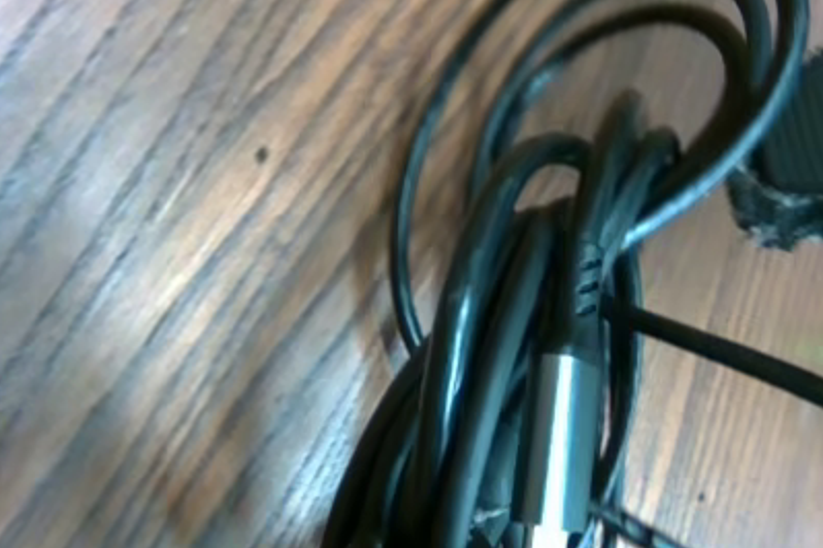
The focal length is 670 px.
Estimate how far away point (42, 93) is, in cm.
11.0
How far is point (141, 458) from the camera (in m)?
0.123
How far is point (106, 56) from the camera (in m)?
0.116
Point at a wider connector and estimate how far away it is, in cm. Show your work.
Position in the image: (562, 435)
Endpoints: (518, 466), (591, 477)
Apparent size = sqrt((591 - 518)^2 + (477 - 466)^2) = 74 px
Real size ≈ 1.0 cm
Distance from the camera = focal length * real size / apparent size = 670 * 1.0 / 74 = 9.1 cm
